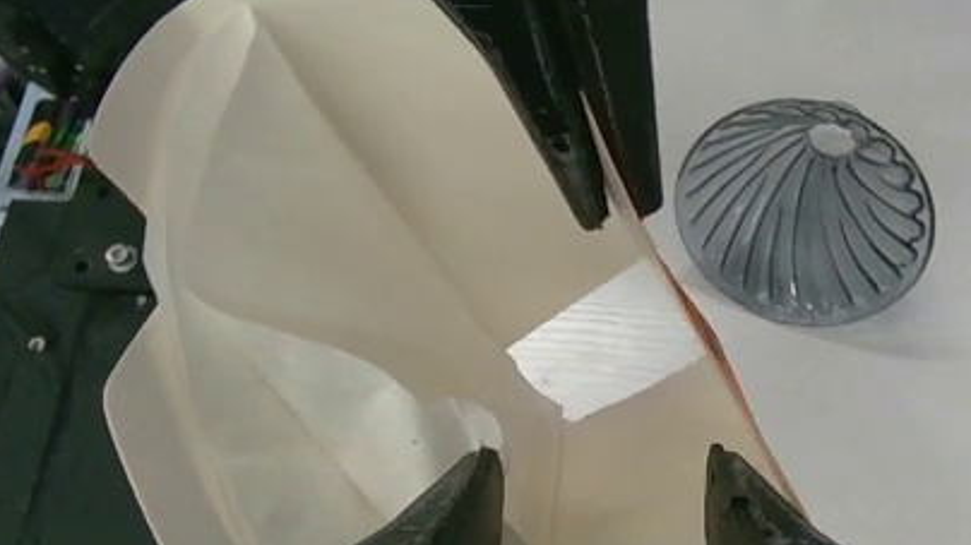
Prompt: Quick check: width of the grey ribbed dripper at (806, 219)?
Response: ~4.7 inches

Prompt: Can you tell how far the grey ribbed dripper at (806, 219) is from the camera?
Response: ~17.4 inches

